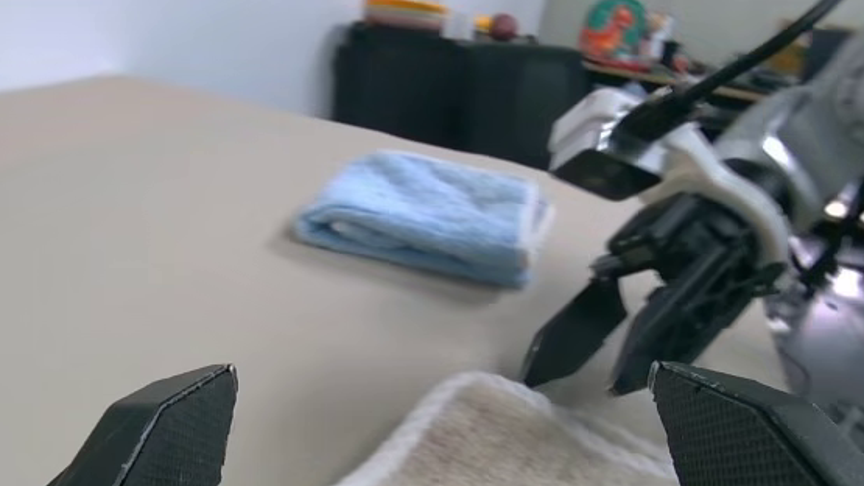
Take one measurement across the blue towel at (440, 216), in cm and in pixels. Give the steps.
Actual size ≈ 14.9 cm
Edges: (324, 191), (541, 238)
Size in the image = √((541 − 324)² + (238 − 191)²) = 222 px
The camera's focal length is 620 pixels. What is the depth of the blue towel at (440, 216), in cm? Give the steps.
Distance = focal length × actual size / size in the image = 620 × 14.9 / 222 = 41.6 cm
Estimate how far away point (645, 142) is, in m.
0.259
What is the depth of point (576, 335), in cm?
28.3
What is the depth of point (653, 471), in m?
0.252
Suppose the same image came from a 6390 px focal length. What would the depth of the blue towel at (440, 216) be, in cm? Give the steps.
Distance = focal length × actual size / size in the image = 6390 × 14.9 / 222 = 428.9 cm
